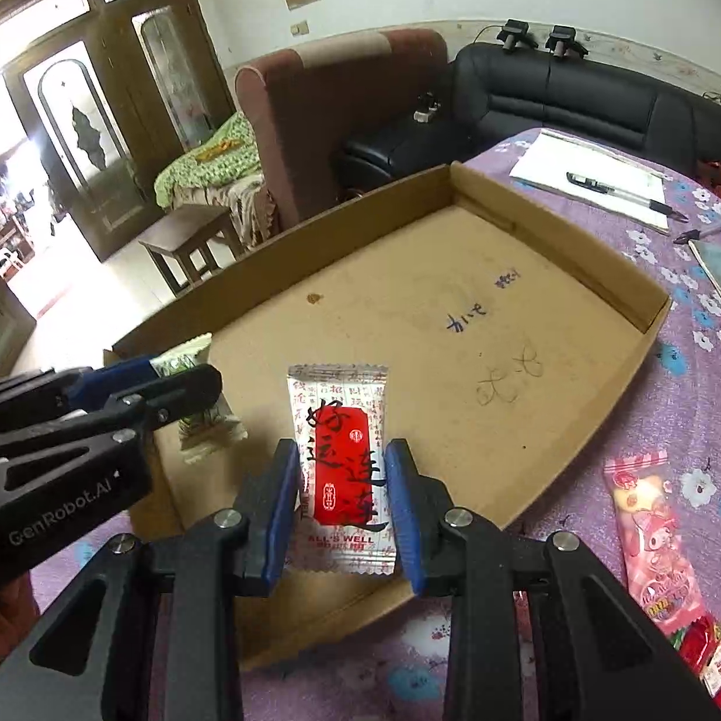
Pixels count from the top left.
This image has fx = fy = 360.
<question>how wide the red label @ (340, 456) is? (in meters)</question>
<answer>0.019 meters</answer>
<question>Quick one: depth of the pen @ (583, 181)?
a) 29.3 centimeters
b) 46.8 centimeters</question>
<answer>a</answer>
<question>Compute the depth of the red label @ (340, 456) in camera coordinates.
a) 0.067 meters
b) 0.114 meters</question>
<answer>b</answer>
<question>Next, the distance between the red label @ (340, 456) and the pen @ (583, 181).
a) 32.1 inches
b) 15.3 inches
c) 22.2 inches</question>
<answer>b</answer>
